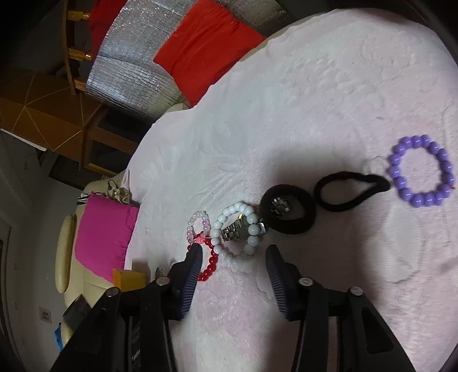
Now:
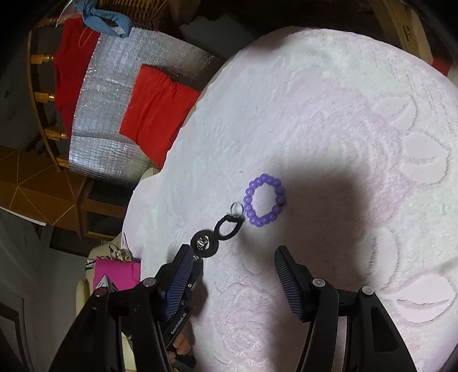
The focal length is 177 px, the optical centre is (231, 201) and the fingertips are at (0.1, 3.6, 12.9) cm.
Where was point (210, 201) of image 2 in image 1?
[306, 142]
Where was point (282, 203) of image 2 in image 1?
[454, 186]
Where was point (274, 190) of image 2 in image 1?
[439, 164]
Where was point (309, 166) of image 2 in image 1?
out of view
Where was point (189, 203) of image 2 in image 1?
[255, 138]
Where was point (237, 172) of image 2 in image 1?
[371, 117]
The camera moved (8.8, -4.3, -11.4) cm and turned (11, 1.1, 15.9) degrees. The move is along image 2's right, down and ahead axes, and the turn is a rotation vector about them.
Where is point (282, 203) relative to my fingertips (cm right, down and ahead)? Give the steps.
In image 1: (454, 186)
Lens distortion: too large to triangulate
Estimated depth ≈ 16.3 cm
Right of the camera = (x - centre x) · depth / focal length = (282 - 231) · 16.3 / 177 = 4.7 cm
Down from the camera = (y - centre y) · depth / focal length = (203 - 201) · 16.3 / 177 = 0.2 cm
From the fingertips = (right, down, depth) - fingertips = (4.7, 0.2, 16.3) - (0.1, 3.6, 12.9) = (4.6, -3.4, 3.4) cm
Would the fingertips close on that exact spot? no
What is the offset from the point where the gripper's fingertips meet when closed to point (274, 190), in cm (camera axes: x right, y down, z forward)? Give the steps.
In image 1: (439, 164)
Lens distortion: too large to triangulate
Estimated depth ≈ 17.2 cm
Right of the camera = (x - centre x) · depth / focal length = (274 - 231) · 17.2 / 177 = 4.2 cm
Down from the camera = (y - centre y) · depth / focal length = (190 - 201) · 17.2 / 177 = -1.1 cm
From the fingertips = (right, down, depth) - fingertips = (4.2, -1.1, 17.2) - (0.1, 3.6, 12.9) = (4.1, -4.7, 4.3) cm
Would the fingertips close on that exact spot? no
